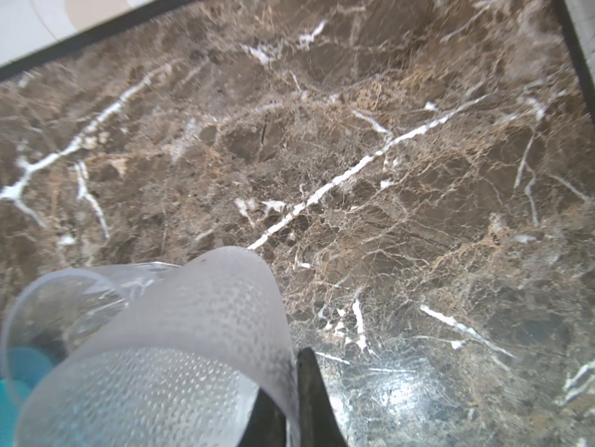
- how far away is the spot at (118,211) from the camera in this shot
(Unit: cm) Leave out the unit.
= 22.2
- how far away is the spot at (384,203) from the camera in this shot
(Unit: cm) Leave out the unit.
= 21.5
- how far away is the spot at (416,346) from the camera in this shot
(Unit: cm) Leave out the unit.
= 21.5
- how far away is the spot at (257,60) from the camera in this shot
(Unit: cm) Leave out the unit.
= 21.8
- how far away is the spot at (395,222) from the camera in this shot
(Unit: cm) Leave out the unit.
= 21.5
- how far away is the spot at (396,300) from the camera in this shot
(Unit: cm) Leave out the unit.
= 21.6
